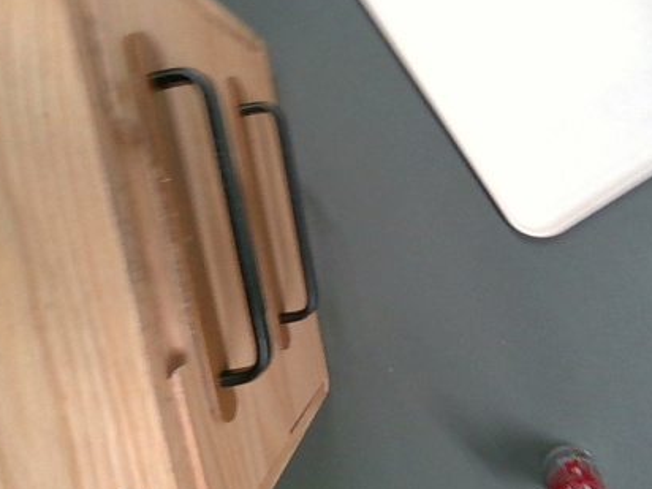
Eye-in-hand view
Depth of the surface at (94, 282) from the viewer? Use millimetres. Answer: Around 276 mm.
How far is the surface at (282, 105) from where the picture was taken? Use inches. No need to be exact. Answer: Around 24 in.
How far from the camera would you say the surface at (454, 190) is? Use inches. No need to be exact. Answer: Around 23 in.
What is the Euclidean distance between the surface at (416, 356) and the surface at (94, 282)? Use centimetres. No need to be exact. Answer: Around 38 cm.
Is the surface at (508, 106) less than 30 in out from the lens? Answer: Yes.
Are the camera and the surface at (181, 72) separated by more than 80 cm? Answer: No.
